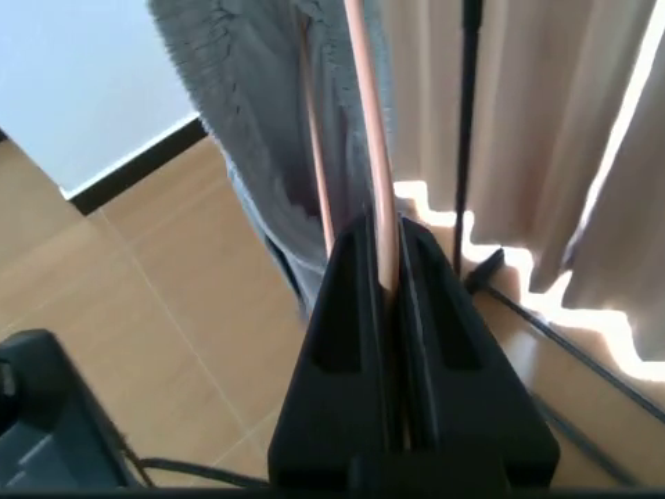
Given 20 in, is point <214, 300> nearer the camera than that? No.
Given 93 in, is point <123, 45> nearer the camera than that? Yes.
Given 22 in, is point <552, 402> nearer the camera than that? No.
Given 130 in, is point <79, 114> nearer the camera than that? Yes.
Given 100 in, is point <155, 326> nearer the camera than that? Yes.
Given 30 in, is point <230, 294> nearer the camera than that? No.
